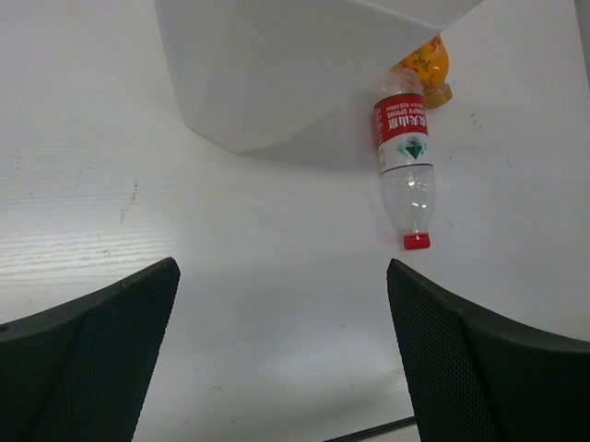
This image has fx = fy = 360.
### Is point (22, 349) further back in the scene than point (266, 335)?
no

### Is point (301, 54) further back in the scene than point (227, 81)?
no

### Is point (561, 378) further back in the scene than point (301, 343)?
no

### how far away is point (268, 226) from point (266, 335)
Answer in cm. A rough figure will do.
12 cm

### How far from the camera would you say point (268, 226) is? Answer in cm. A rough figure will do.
42 cm

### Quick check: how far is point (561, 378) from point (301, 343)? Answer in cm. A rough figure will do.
39 cm

